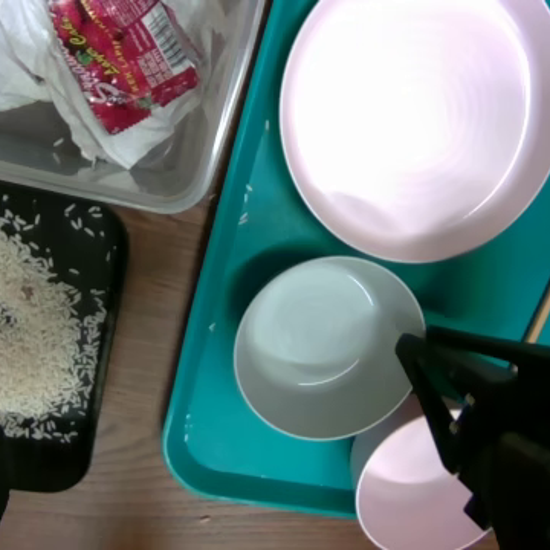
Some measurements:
For the arm to point straight at the red-and-white wrapper seen at (124, 61), its up/down shift in the gripper's own frame is 6 cm up.
The sideways correction needed to align the end effector with the red-and-white wrapper seen at (124, 61) is 7 cm to the left.
Measured along the approach axis, the fingertips are short of the red-and-white wrapper seen at (124, 61) by 21 cm.
